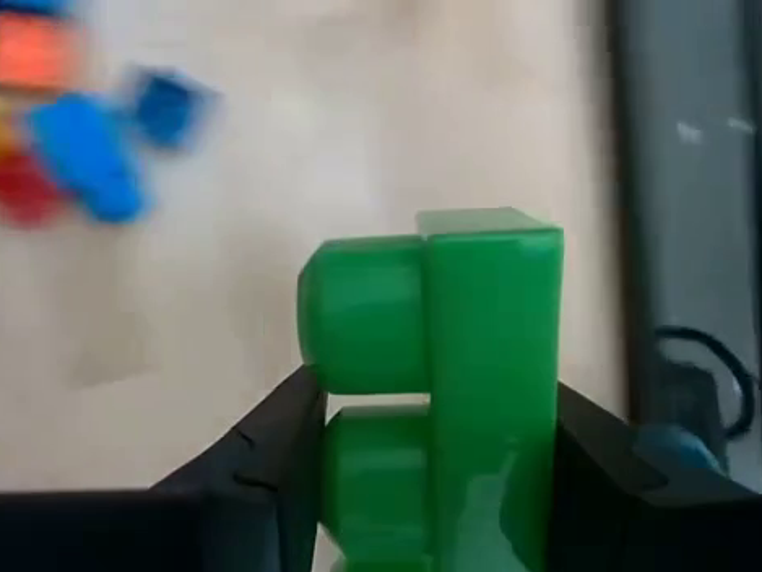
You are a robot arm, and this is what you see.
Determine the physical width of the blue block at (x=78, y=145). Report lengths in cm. Best guess: 3.6 centimeters.
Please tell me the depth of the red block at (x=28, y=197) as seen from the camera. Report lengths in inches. It's roughly 10.2 inches from the lens.
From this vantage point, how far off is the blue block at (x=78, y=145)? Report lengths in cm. About 25.2 centimeters.
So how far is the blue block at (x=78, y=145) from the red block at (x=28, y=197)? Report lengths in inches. It's about 1.5 inches.
